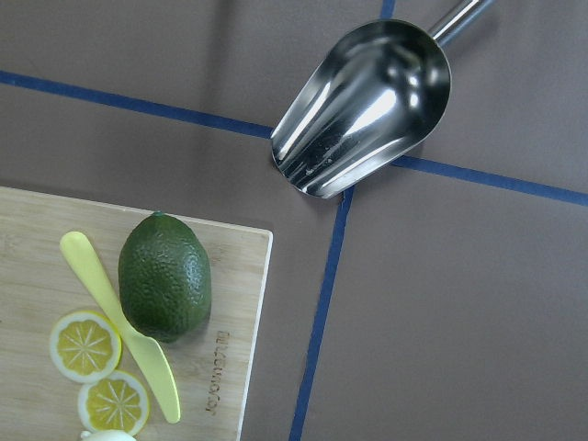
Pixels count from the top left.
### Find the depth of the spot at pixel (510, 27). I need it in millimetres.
354 mm

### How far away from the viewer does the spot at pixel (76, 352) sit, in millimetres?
340 mm

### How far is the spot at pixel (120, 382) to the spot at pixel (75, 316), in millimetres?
64 mm

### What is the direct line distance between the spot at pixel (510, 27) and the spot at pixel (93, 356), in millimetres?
436 mm

